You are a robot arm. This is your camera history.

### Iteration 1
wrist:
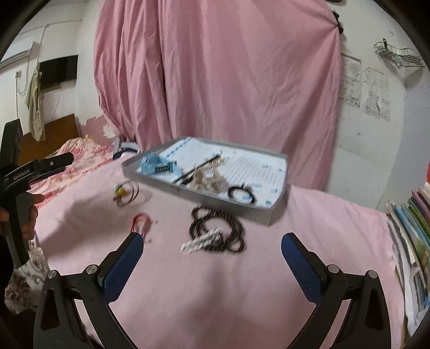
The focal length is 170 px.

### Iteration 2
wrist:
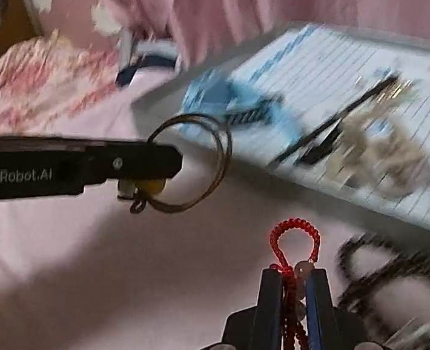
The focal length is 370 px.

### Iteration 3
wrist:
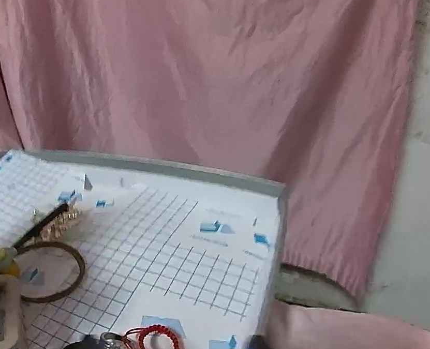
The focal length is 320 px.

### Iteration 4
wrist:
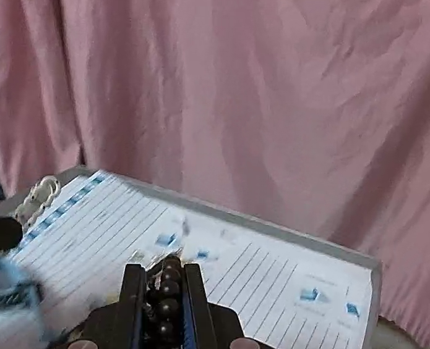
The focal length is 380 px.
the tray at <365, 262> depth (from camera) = 307 millimetres
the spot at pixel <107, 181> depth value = 401 millimetres
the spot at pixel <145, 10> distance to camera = 758 millimetres
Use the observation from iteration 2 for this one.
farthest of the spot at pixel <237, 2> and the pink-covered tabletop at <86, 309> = The spot at pixel <237, 2>
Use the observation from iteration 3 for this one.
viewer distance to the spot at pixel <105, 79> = 717 millimetres
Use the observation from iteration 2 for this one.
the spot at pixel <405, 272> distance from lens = 167 millimetres
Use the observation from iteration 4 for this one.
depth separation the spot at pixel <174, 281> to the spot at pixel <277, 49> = 552 millimetres
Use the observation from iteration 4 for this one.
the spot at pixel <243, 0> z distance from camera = 658 millimetres
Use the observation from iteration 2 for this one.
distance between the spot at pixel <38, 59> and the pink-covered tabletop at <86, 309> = 1882 millimetres
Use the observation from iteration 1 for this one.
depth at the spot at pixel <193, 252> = 196 millimetres
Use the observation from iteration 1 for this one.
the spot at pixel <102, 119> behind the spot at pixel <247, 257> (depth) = 1284 millimetres
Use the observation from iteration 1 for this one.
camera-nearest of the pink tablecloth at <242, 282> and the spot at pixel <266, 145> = The pink tablecloth at <242, 282>
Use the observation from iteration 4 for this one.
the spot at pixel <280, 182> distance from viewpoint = 774 millimetres
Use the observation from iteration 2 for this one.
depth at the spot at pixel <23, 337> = 194 millimetres
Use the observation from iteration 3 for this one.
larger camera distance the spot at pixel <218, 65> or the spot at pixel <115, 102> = The spot at pixel <115, 102>
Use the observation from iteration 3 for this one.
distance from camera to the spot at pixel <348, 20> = 501 millimetres
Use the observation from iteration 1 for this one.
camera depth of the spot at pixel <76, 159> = 1217 millimetres
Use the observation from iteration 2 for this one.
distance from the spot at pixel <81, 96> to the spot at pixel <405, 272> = 1311 millimetres
